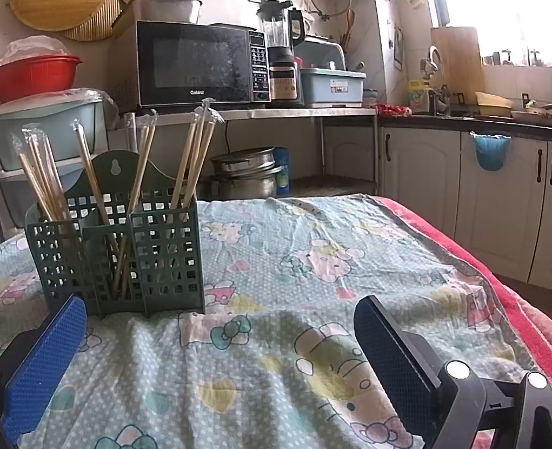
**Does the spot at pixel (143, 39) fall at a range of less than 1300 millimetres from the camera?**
yes

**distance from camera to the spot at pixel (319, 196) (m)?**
approx. 1.370 metres

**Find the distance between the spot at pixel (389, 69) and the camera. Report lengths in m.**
approx. 1.713 metres

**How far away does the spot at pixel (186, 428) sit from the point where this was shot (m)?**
approx. 0.179 metres

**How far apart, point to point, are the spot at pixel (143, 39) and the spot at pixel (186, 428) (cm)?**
approx. 91.6 centimetres

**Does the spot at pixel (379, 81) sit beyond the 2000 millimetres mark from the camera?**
no

